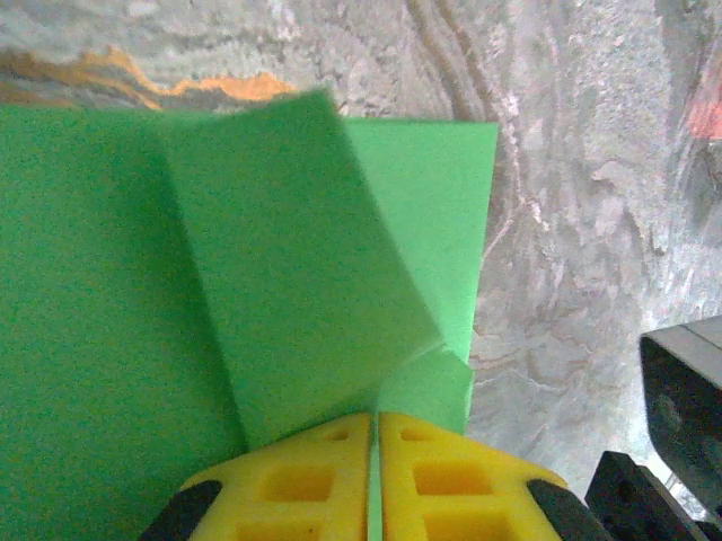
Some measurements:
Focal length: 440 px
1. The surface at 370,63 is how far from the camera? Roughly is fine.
7 cm.
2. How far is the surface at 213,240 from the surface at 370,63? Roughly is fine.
4 cm.
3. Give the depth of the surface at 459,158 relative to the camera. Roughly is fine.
9 cm.
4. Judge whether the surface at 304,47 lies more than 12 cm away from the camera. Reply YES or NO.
NO.
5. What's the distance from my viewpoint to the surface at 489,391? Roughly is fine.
13 cm.
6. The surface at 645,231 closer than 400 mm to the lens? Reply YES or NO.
YES.
